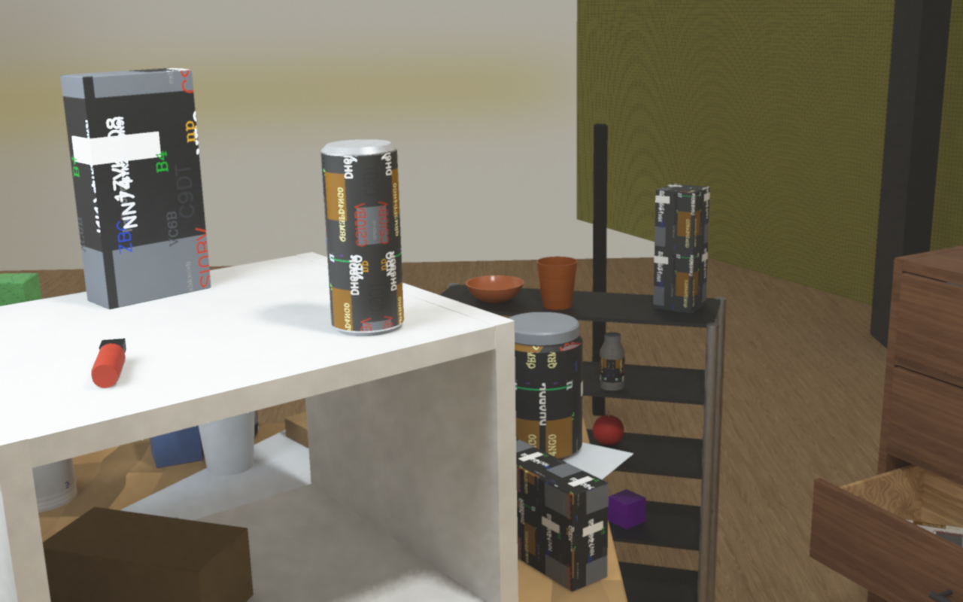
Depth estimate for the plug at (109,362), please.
690 mm

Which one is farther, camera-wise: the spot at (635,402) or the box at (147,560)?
the spot at (635,402)

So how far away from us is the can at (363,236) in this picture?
764 mm

